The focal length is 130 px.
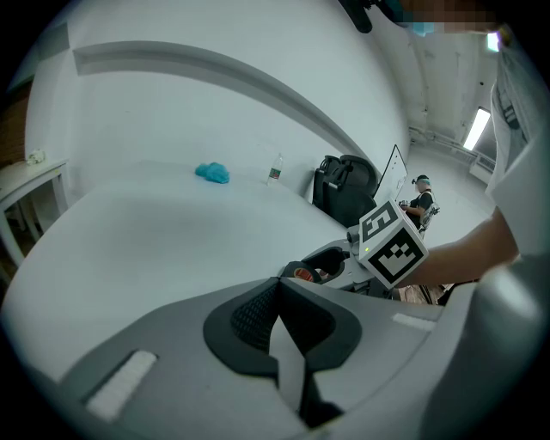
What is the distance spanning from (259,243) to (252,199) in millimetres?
270

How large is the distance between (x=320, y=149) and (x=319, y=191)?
1.499ft

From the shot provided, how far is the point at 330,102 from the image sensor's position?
2.890ft

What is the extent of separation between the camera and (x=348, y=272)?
0.155 meters

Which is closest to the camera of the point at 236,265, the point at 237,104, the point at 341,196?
the point at 236,265

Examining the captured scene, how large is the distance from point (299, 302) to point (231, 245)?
20.8 centimetres

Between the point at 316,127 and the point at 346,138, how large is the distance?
1.467 feet

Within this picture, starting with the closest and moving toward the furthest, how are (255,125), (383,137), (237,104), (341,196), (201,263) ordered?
(201,263)
(341,196)
(237,104)
(255,125)
(383,137)

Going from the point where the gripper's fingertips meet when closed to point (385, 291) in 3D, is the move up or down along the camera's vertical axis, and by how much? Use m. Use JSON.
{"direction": "down", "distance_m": 0.043}

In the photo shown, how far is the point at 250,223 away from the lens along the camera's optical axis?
35.6 cm

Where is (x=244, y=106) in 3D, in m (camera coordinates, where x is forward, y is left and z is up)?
(0.746, 0.226, 0.789)

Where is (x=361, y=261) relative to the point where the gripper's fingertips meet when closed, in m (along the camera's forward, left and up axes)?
(0.011, -0.083, 0.006)

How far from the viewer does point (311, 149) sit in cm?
119.4

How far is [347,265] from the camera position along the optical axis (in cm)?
16.6

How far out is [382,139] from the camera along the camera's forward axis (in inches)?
60.09

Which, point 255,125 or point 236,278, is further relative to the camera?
point 255,125

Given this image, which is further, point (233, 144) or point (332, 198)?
point (233, 144)

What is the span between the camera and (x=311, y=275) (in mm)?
223

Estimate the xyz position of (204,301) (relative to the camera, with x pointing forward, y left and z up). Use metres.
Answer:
(0.062, 0.042, -0.049)

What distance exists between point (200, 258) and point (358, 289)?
0.801ft

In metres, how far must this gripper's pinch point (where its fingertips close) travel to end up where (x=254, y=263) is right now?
0.139

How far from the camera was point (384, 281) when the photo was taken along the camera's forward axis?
0.113 metres

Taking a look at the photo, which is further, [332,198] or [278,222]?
[332,198]

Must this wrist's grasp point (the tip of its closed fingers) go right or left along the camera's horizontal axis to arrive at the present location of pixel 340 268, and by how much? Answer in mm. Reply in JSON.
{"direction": "right", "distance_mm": 85}

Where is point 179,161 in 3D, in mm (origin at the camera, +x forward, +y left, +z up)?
(721, 658, 378)

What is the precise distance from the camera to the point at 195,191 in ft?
1.365

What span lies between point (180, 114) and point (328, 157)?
1212mm
